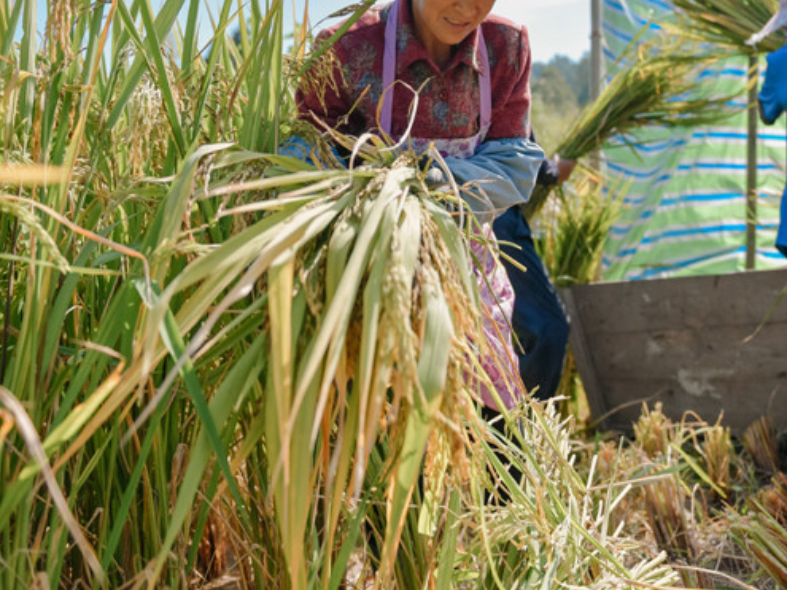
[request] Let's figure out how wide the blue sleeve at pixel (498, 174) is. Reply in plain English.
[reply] Close to 0.15 metres.
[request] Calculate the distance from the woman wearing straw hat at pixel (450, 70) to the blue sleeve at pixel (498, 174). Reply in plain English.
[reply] 0.28 metres or so.
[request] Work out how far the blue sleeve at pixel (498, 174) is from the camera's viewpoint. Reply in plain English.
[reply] That's 1.83 metres.
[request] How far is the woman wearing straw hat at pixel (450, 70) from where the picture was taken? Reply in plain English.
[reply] 2.02 metres from the camera.
